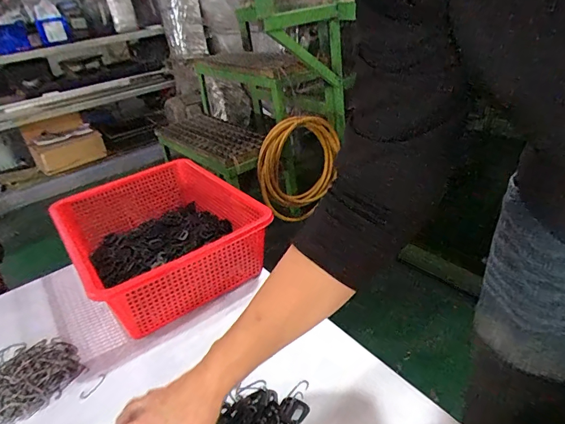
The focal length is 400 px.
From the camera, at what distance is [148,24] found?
7.837 feet

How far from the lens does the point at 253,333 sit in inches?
14.01

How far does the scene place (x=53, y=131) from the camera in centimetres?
232.8

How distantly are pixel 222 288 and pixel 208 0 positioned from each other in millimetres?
1989

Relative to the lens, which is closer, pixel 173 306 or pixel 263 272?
pixel 173 306

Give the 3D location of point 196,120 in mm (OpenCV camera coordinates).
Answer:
(-422, -450, 1965)

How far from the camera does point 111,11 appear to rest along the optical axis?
7.119ft

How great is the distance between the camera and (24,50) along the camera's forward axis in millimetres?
1955

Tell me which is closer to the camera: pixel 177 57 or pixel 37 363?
pixel 37 363

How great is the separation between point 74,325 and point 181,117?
1634 millimetres

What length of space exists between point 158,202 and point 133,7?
1.976 m

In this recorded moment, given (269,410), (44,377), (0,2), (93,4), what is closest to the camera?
(269,410)

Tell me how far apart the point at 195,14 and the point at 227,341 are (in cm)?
217.5

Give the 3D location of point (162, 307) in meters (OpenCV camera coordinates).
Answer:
(-0.166, 0.133, 0.552)

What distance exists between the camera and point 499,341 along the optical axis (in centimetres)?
51.2

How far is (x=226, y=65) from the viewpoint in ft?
7.187

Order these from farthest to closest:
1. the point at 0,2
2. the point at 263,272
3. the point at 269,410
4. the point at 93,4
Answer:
the point at 93,4
the point at 0,2
the point at 263,272
the point at 269,410

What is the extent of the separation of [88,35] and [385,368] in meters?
2.413

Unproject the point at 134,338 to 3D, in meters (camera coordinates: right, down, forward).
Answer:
(-0.209, 0.179, 0.562)

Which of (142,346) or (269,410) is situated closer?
(269,410)

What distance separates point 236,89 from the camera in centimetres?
220.4

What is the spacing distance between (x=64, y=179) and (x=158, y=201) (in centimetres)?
180.5

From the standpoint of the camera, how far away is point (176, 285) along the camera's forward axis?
1.795 feet
